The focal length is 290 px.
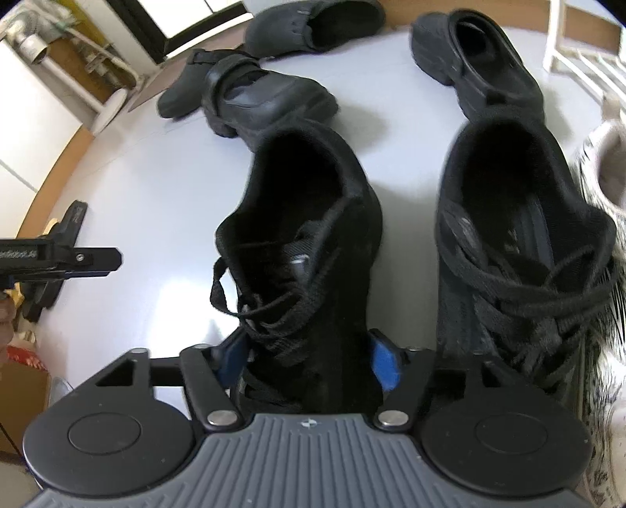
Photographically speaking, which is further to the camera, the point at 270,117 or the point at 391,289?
the point at 270,117

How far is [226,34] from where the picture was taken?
0.79 meters

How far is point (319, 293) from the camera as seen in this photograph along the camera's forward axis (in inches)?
4.20

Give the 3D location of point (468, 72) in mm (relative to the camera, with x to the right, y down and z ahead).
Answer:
(166, -203, 220)

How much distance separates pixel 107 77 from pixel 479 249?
5.129 feet

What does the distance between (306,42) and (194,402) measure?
22.14 inches

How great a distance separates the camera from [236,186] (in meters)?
0.34

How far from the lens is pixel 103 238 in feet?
1.42

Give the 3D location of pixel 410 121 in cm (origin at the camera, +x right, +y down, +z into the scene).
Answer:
(11.6, -16.6, 29.0)

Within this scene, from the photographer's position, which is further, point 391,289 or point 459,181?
point 391,289

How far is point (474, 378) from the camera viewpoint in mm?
67

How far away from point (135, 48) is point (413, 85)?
1303 mm

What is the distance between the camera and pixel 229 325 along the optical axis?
0.841 feet

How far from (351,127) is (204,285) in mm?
246

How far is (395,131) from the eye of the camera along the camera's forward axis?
0.29m

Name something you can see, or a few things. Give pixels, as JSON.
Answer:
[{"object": "white patterned shoe", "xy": [602, 187]}]

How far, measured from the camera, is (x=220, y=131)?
15.50 inches

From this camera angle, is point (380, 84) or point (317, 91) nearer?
point (317, 91)
